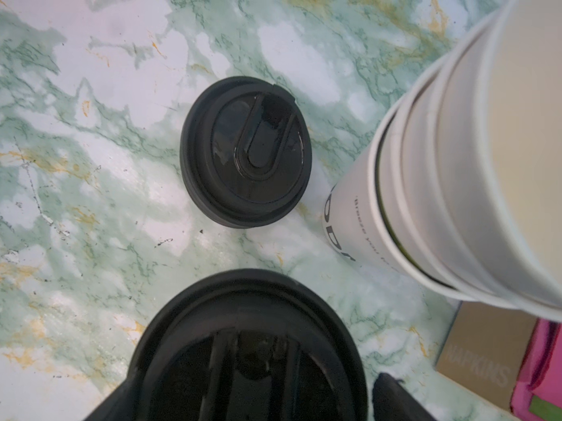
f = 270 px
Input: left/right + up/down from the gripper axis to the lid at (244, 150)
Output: left 5 millimetres; up 57 millimetres
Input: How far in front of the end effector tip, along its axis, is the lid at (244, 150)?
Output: ~104 millimetres
